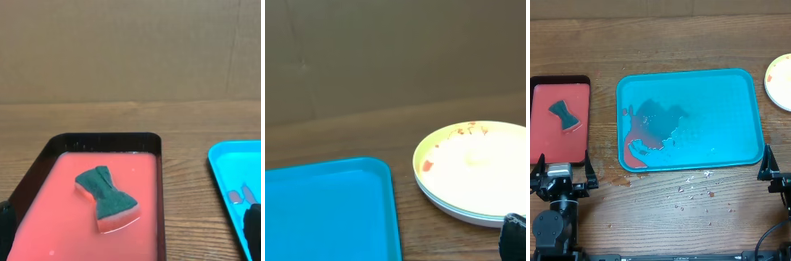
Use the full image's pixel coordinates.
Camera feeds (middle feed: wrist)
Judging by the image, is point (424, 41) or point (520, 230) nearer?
point (520, 230)

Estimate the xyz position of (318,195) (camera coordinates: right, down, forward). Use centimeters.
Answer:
(-10.6, 8.9, 39.3)

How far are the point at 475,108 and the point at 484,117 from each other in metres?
0.042

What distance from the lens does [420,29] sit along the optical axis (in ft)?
1.834

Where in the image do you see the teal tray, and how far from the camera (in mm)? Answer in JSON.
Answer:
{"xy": [300, 221], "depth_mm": 351}

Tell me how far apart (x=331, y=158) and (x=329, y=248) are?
0.612 feet

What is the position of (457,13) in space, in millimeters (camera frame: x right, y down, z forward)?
(114, -219, 549)

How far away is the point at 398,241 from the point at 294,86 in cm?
42.6

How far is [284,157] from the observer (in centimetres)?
49.7

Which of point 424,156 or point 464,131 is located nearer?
point 424,156

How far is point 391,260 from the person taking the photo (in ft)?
0.952

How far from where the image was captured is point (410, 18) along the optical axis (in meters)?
0.549

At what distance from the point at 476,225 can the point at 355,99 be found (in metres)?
0.379

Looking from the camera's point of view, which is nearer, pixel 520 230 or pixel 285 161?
pixel 520 230

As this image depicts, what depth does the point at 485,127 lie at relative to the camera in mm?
451

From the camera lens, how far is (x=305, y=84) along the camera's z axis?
598 mm

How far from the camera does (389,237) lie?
0.315 metres

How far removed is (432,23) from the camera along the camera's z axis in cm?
55.5
